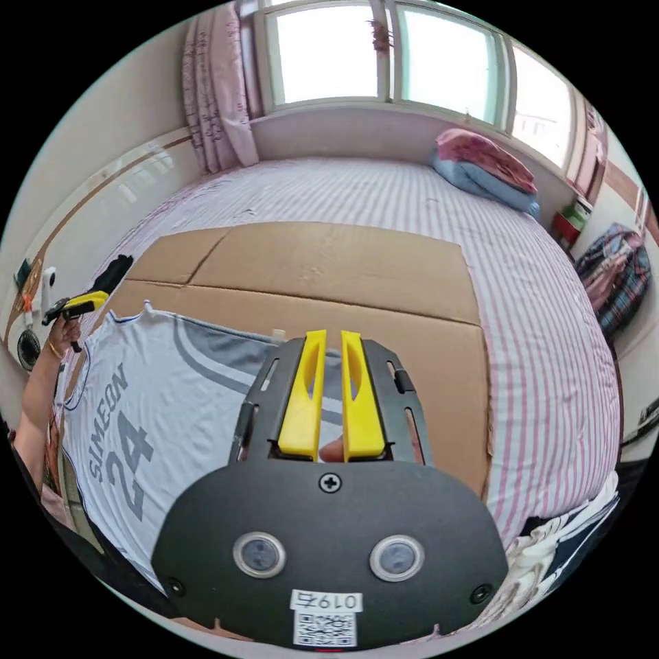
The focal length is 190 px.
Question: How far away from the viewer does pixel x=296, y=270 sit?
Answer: The camera's distance to pixel x=296, y=270 comes out to 43.9 cm.

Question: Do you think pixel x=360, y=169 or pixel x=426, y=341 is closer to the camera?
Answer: Of pixel x=360, y=169 and pixel x=426, y=341, the one in front from the camera's view is pixel x=426, y=341.

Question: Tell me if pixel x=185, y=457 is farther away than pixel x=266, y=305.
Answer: No.

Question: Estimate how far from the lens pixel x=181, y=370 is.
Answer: Pixel x=181, y=370 appears at a camera distance of 32.3 cm.

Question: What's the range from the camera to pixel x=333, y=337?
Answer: In camera coordinates, pixel x=333, y=337 has a depth of 33.8 cm.

